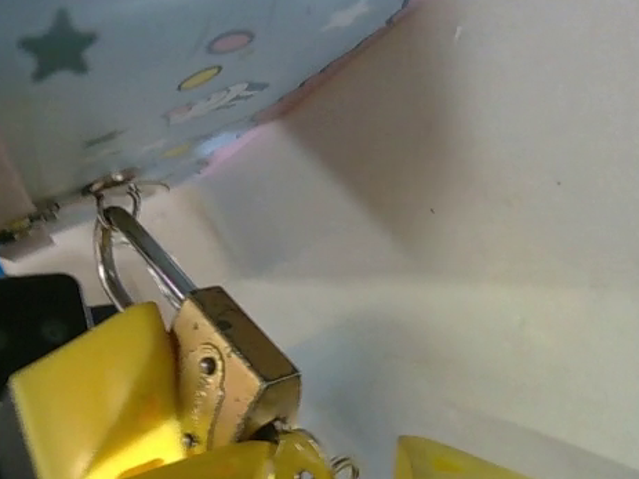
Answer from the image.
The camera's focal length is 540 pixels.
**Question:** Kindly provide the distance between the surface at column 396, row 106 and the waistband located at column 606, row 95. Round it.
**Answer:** Not in frame.

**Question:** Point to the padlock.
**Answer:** column 232, row 369

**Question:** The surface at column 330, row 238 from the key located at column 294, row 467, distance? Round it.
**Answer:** 6 centimetres.

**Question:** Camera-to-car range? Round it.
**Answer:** Can't see any car.

